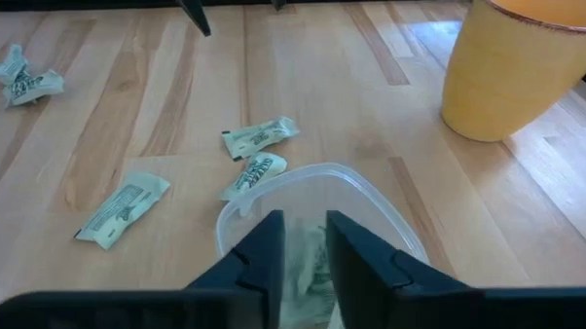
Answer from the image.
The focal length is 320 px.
If the cup rolls and bumps the Truvia sachet at pixel x=249, y=139, does the Truvia sachet at pixel x=249, y=139 get pushed right or left as the camera sees it?
left
If you cut out the cup and the Truvia sachet at pixel x=249, y=139 and pasted them in a row keeping their left-to-right order, which would be leftmost, the cup or the Truvia sachet at pixel x=249, y=139?
the Truvia sachet
